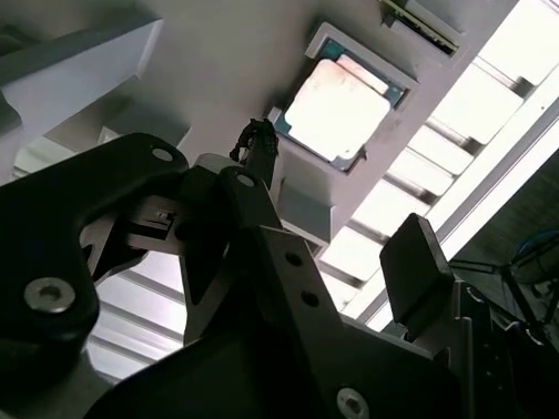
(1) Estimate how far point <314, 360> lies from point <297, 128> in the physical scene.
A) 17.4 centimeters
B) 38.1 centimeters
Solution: A) 17.4 centimeters
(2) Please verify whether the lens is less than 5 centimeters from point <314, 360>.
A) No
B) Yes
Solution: A) No
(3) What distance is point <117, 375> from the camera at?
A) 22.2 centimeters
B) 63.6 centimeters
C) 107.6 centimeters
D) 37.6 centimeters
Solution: D) 37.6 centimeters
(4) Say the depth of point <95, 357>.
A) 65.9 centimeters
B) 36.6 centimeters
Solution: B) 36.6 centimeters
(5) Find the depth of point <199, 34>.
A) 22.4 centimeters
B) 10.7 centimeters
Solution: A) 22.4 centimeters
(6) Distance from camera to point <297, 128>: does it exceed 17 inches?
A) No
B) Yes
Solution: A) No
